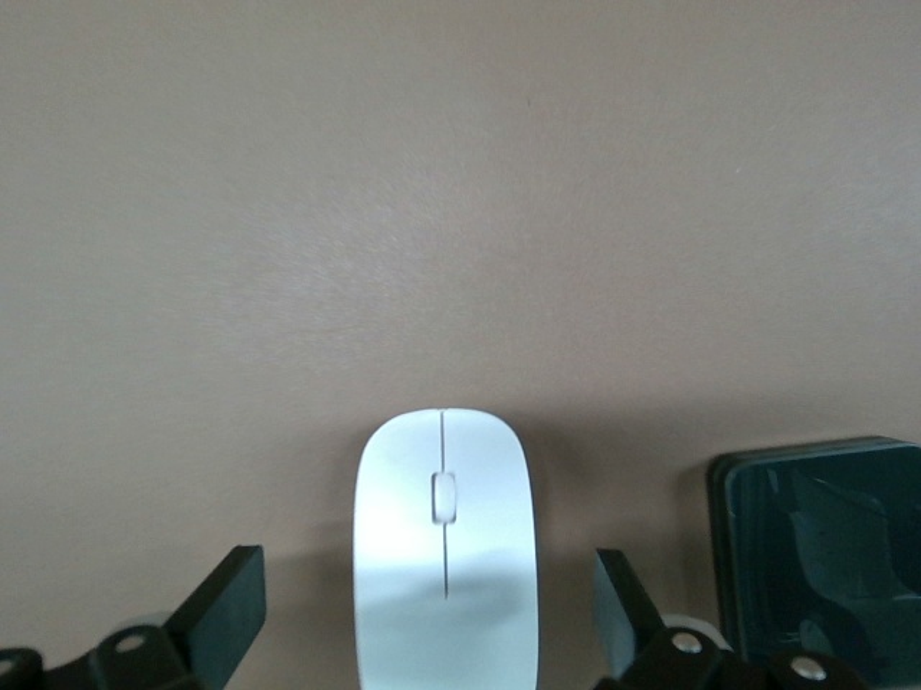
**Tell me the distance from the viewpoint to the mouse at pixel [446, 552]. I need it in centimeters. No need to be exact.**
17 cm

